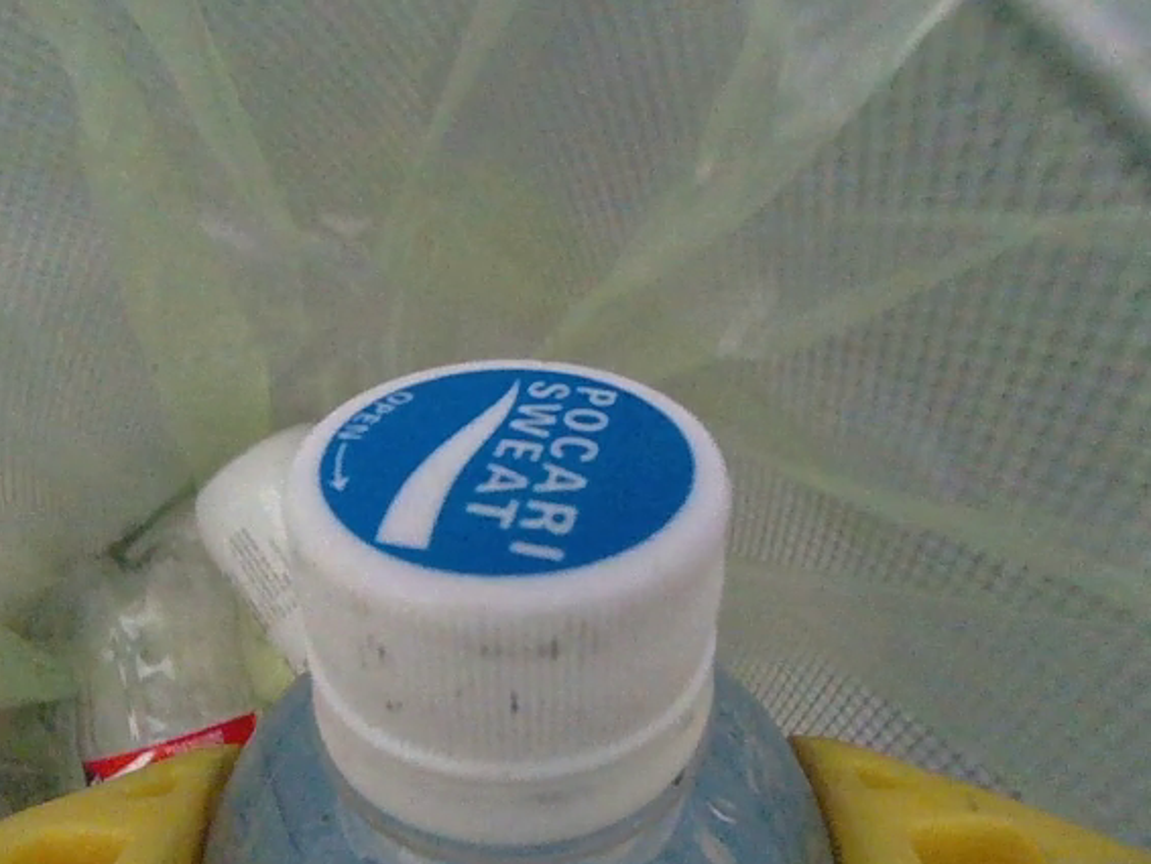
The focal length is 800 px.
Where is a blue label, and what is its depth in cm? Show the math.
Position in the image: (493, 472)
Edge pixels: (320, 471), (692, 471)
Size in the image = 692 − 320 = 372 px
Actual size ≈ 2.8 cm
Depth = focal length × actual size ÷ size in the image = 800 × 2.8 ÷ 372 = 6.0 cm
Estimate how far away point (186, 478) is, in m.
0.283
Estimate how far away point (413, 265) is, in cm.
18.3
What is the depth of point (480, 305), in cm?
18.3
